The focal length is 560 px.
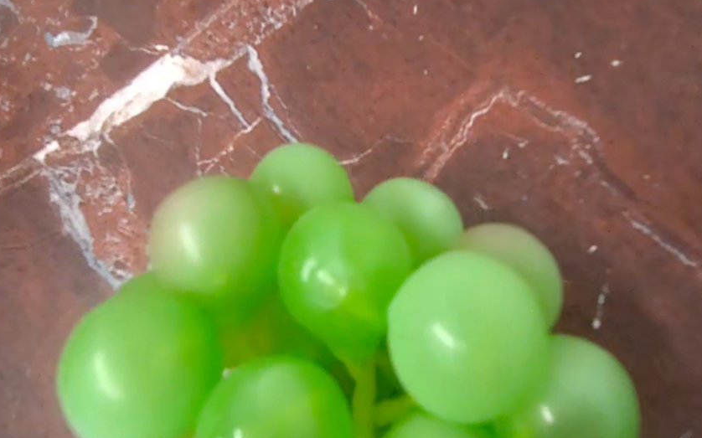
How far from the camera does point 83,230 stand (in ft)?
0.47

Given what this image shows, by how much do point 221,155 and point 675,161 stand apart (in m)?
0.10

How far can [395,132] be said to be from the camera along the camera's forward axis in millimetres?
131

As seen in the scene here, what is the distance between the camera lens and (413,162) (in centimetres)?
12.7

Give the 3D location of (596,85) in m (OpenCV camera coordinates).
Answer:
(0.054, -0.027, 0.123)

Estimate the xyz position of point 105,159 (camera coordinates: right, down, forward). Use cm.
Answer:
(-6.2, -1.4, 14.8)

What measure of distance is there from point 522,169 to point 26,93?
0.441 feet

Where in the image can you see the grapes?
[344,420]

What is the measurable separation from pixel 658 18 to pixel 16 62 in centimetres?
16.8

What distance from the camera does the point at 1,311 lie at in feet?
0.46

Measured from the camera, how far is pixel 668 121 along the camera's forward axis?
11.7 centimetres

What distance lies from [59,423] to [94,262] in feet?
0.11

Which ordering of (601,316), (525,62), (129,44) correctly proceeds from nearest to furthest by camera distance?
(601,316) → (525,62) → (129,44)

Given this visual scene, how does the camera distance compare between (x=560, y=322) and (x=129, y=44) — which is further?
(x=129, y=44)

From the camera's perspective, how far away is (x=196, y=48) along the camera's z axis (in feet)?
0.50

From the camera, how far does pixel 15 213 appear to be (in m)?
0.15

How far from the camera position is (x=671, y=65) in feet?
0.39

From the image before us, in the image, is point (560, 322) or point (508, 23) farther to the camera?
point (508, 23)
